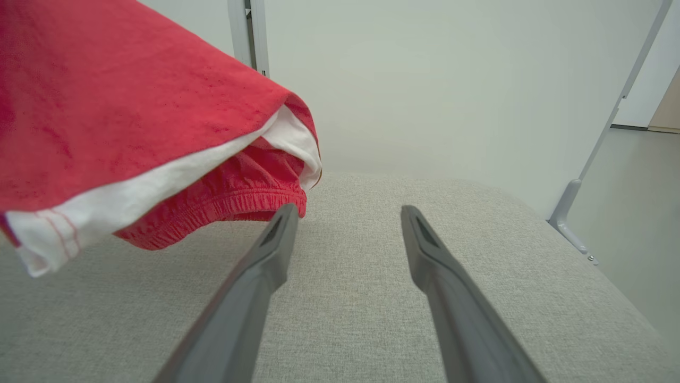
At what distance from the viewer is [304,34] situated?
622mm

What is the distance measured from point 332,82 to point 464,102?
1.169ft

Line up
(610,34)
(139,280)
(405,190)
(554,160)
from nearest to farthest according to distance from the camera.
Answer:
(139,280)
(405,190)
(610,34)
(554,160)

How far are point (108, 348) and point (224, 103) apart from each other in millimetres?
203

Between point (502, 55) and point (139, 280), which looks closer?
point (139, 280)

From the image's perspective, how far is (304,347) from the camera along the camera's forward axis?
198mm

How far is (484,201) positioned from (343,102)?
0.439 metres

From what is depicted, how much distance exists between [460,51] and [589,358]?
2.160ft

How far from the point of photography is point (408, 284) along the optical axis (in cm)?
25.2

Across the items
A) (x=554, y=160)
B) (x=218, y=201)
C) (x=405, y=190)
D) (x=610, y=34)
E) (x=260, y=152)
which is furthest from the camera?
(x=554, y=160)

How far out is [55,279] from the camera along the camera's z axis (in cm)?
23.2

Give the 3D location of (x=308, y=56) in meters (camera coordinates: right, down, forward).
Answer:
(-0.078, -0.332, 0.645)

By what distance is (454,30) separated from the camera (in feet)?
2.024

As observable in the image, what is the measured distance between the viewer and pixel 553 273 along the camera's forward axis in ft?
0.920

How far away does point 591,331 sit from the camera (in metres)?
0.218

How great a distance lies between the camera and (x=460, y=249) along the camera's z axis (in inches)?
11.85

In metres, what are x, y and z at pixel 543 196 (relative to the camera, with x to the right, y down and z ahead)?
(0.665, 0.019, 0.837)

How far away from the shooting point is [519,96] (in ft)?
2.260

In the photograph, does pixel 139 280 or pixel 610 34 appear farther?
pixel 610 34

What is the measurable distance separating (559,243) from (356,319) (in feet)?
0.989

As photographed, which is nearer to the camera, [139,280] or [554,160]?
[139,280]

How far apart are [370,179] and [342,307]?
0.851 ft

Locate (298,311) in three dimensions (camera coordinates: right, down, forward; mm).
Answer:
(-35, 103, 220)
